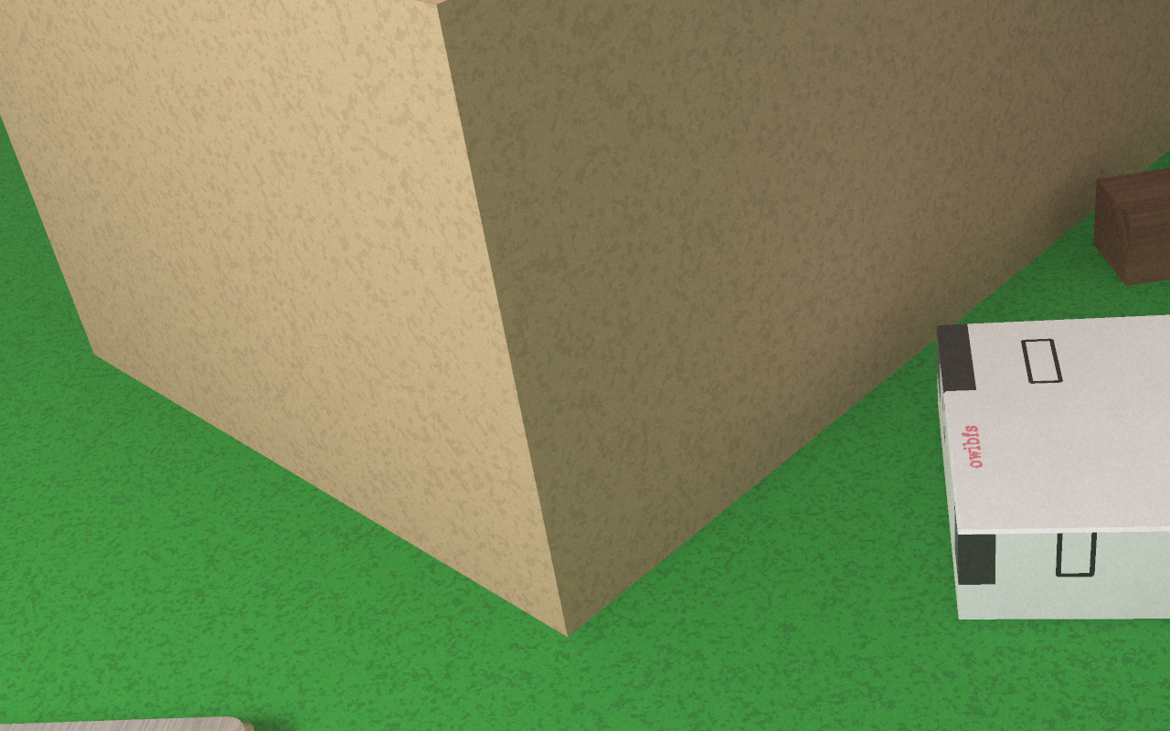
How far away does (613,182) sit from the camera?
0.33 meters

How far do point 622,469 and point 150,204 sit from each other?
0.17m

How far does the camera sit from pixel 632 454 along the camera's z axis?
0.37m

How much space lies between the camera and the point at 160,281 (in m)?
0.45

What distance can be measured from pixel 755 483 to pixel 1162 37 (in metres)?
0.25

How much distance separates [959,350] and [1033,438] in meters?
0.05

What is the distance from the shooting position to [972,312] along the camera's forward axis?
0.47 metres

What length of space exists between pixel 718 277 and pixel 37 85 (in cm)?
23.4

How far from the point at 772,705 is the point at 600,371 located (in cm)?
9.0

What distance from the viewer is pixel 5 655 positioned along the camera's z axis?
1.300ft

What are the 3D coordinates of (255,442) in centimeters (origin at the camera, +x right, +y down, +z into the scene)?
(-10.8, 2.5, 46.2)

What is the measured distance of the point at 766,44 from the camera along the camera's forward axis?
1.167 ft

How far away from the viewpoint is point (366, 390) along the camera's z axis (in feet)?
1.26

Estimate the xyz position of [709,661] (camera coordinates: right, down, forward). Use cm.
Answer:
(3.1, 7.4, 35.4)

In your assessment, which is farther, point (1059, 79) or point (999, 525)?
point (1059, 79)

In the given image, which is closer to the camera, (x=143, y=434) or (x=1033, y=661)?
(x=1033, y=661)

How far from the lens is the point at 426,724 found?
1.148 feet

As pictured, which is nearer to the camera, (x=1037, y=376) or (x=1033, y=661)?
(x=1033, y=661)

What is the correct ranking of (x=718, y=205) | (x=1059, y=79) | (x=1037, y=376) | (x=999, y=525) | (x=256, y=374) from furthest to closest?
1. (x=1059, y=79)
2. (x=256, y=374)
3. (x=1037, y=376)
4. (x=718, y=205)
5. (x=999, y=525)

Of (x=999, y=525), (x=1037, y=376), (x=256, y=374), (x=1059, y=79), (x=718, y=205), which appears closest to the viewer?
(x=999, y=525)

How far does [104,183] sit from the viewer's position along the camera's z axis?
44.8cm

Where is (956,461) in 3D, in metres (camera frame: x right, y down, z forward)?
(0.095, 0.025, 0.360)
